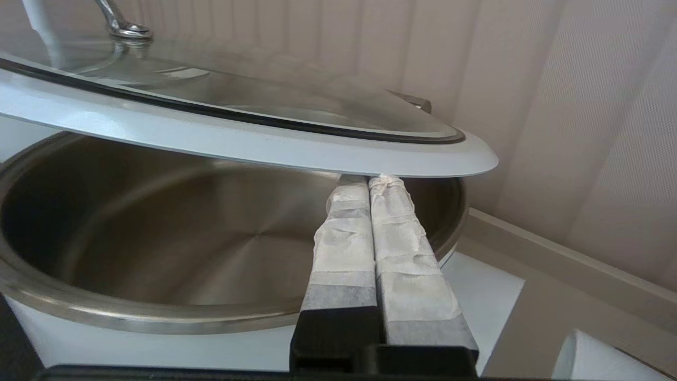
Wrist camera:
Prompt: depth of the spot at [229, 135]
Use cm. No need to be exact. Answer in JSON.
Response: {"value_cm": 11}

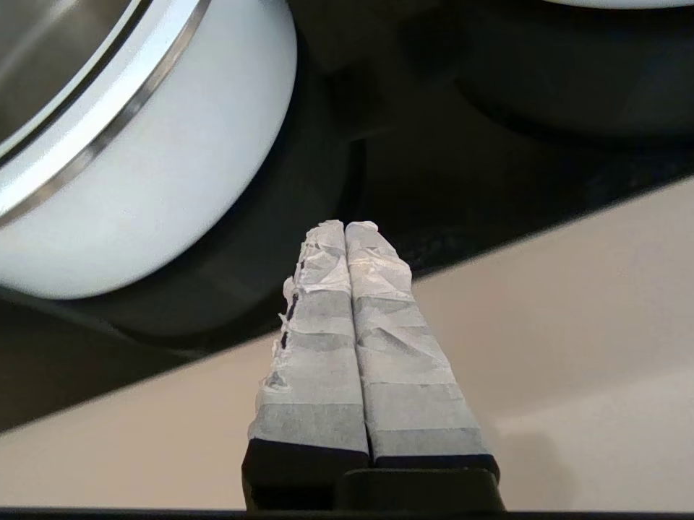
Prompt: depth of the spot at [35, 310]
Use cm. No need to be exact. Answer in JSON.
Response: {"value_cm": 34}

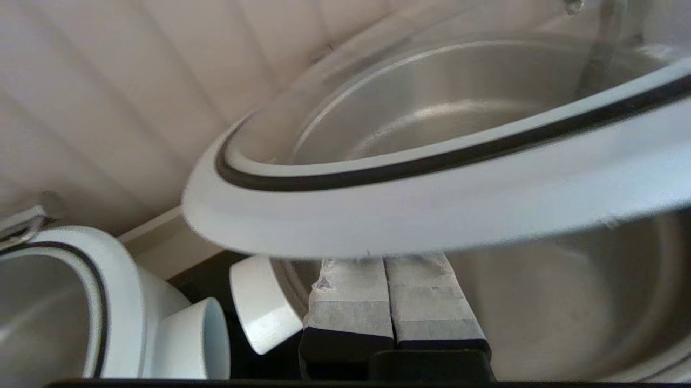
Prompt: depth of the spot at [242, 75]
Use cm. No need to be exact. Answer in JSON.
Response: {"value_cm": 40}

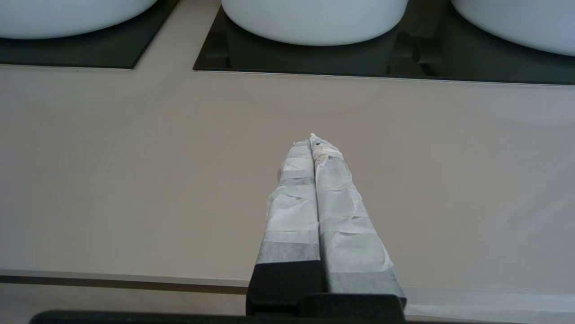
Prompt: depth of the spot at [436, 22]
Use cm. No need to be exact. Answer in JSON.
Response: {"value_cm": 45}

